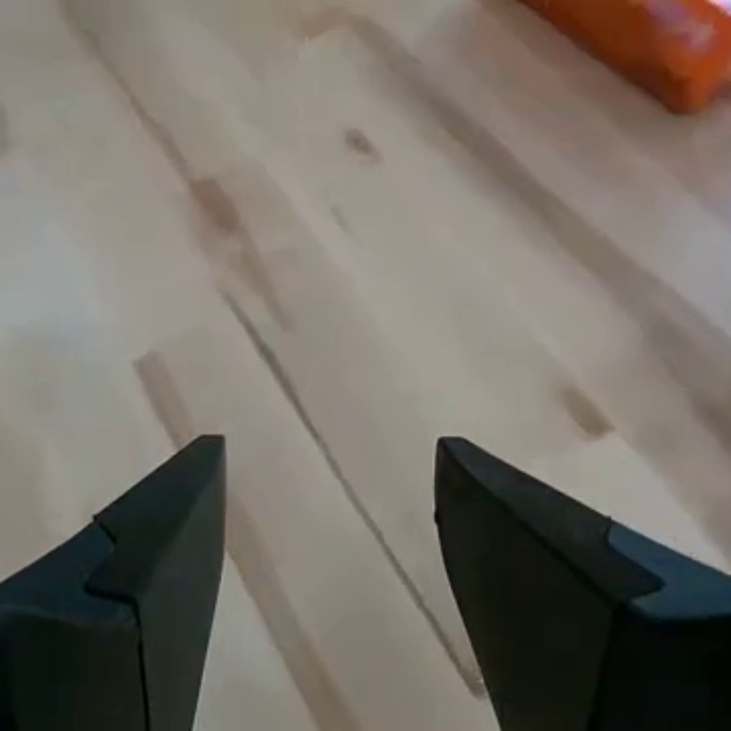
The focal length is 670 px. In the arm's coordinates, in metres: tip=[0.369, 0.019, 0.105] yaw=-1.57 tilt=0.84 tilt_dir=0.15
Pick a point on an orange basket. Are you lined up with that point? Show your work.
Orange basket: pixel (685, 47)
Spot straight below the gripper: (375, 580)
Gap right in the picture ≈ 0.126 m
Gap up in the picture ≈ 0.184 m
Picture right, in the arm's axes = (cos(yaw), sin(yaw)) = (cos(-1.57), sin(-1.57)) = (0.001, -1.000)
Picture up, in the arm's axes = (-sin(yaw), cos(yaw)) = (1.000, 0.001)
Move = gap right × picture right + gap up × picture up = 0.126 × (0.001, -1.000) + 0.184 × (1.000, 0.001) = (0.184, -0.126) m
Target = tip + move = (0.369, 0.019) + (0.184, -0.126) = (0.553, -0.107) m
Distance to move = √(0.184² + (-0.126)²) = 0.223 m
Lined up (within 0.02 m)? 0.223 ≥ 0.02, so no
